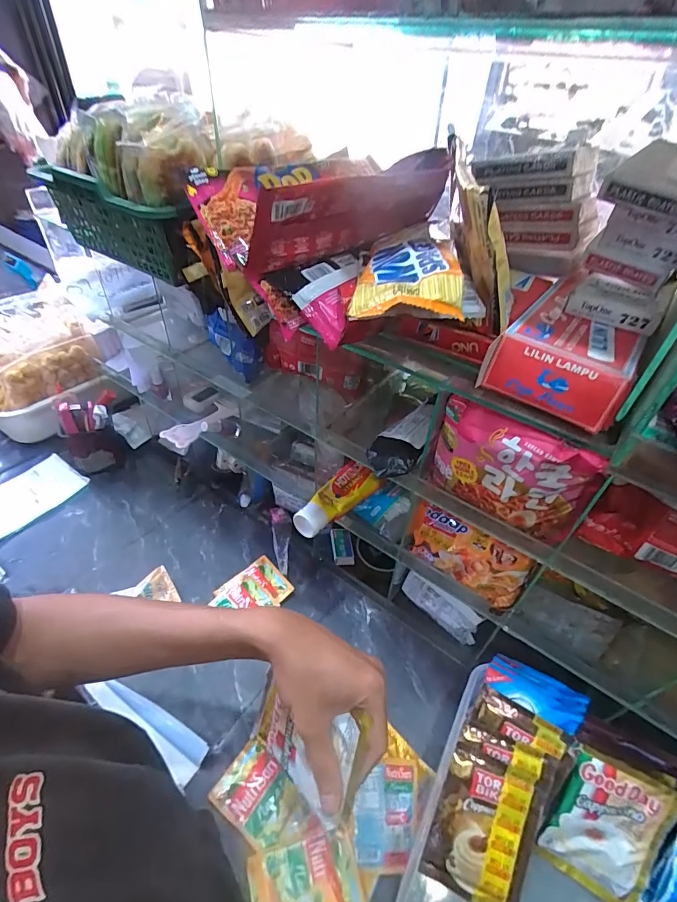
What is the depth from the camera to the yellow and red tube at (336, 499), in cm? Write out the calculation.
Opposite edges: (300, 535), (369, 468)
Physical span across the line of sight ~ 12.0 cm
Span in pixels = sqrt((369 - 300)**2 + (535 - 468)**2) = 96 px
Focal length ~ 420 px
Depth = focal length * physical span / span in pixels = 420 * 12.0 / 96 = 52.5 cm
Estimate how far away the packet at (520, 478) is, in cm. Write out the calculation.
Opposite edges: (439, 428), (596, 493)
Physical span across the line of sight ~ 14.2 cm
Span in pixels = sqrt((596 - 439)**2 + (493 - 428)**2) = 170 px
Depth = focal length * physical span / span in pixels = 420 * 14.2 / 170 = 35.1 cm
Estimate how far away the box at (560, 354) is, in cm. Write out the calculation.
Opposite edges: (492, 342), (626, 398)
Physical span across the line of sight ~ 11.1 cm
Span in pixels = sqrt((626 - 492)**2 + (398 - 342)**2) = 145 px
Depth = focal length * physical span / span in pixels = 420 * 11.1 / 145 = 32.2 cm
